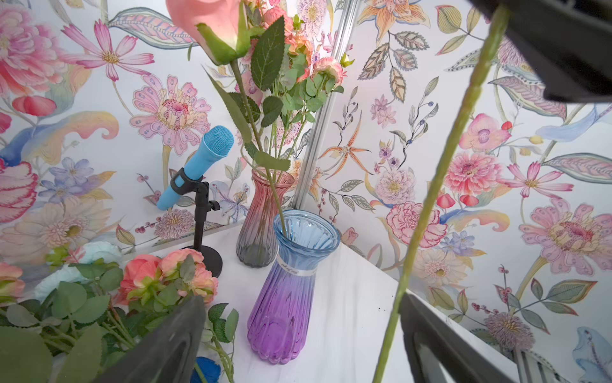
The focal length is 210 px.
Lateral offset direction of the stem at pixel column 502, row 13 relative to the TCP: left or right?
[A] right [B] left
[A] right
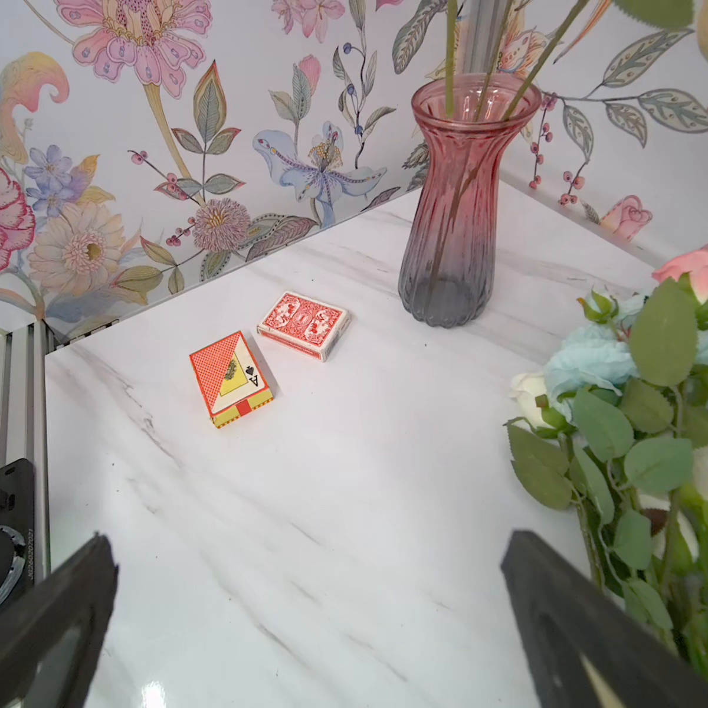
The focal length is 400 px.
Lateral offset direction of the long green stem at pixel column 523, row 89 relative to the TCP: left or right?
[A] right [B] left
[A] right
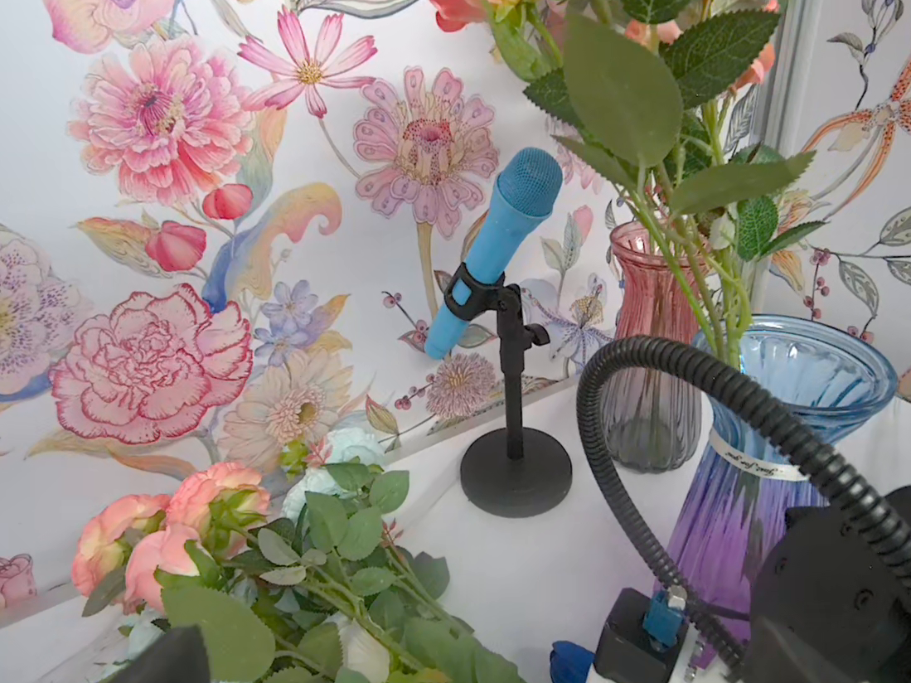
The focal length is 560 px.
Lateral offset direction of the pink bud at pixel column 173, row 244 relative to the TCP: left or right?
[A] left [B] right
[A] left
